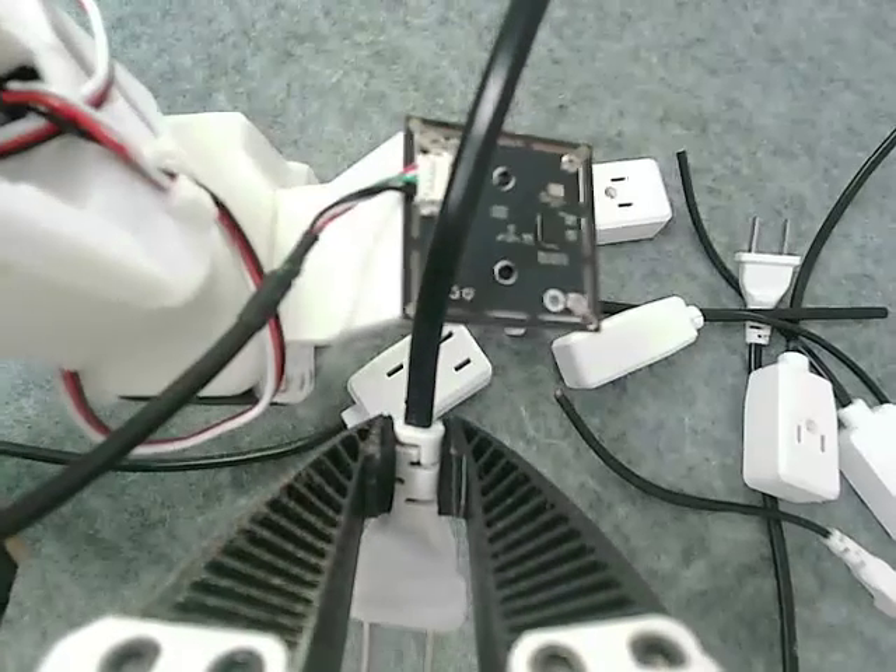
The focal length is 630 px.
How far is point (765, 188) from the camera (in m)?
0.296
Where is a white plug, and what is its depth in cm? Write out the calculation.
Location: (639, 336)
Opposite edges: (560, 369), (701, 313)
Span in pixels = √((701 − 560)² + (369 − 313)²) = 152 px
Physical span ≈ 5.9 cm
Distance = focal length × physical span / span in pixels = 630 × 5.9 / 152 = 24.5 cm
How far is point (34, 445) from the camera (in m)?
0.224
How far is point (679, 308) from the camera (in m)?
0.239
